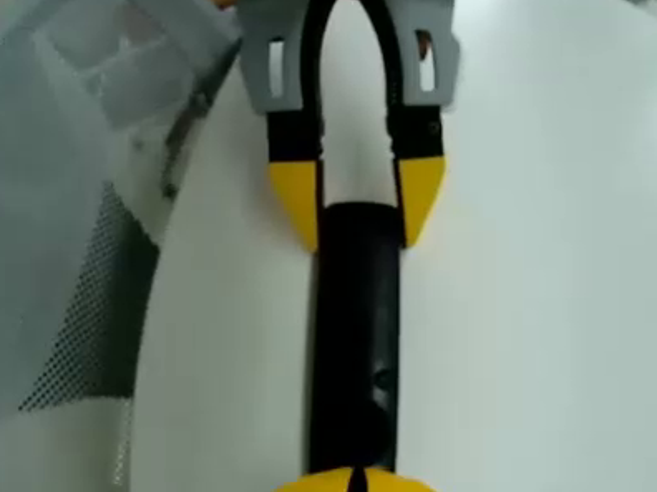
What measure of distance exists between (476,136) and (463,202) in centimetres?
5.5

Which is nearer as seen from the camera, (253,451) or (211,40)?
(253,451)

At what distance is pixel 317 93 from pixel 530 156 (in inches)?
5.68

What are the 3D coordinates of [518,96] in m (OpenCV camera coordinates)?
(0.140, -0.119, 0.222)

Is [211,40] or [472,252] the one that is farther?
[211,40]

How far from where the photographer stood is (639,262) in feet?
0.541

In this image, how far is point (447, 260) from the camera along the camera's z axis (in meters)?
0.171

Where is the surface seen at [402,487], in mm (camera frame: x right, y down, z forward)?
(19, 65, 77)

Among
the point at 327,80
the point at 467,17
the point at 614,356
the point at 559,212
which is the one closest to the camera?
the point at 614,356

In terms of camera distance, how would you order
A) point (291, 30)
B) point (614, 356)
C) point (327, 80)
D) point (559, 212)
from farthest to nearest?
point (327, 80), point (559, 212), point (614, 356), point (291, 30)

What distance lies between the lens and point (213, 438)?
14.1cm

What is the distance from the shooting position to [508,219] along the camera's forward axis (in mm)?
179

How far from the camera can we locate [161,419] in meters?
0.144

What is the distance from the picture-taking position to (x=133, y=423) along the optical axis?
5.65 inches

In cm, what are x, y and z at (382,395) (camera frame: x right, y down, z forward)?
(2.2, 6.0, 13.2)

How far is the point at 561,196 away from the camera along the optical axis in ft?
0.607

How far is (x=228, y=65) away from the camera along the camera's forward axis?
0.266 metres

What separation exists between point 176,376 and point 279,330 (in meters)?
0.058

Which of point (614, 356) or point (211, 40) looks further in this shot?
point (211, 40)

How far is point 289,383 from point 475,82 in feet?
0.786

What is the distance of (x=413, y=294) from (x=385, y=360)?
0.040 metres

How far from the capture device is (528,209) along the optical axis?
0.182 metres

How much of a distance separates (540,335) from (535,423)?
0.149ft
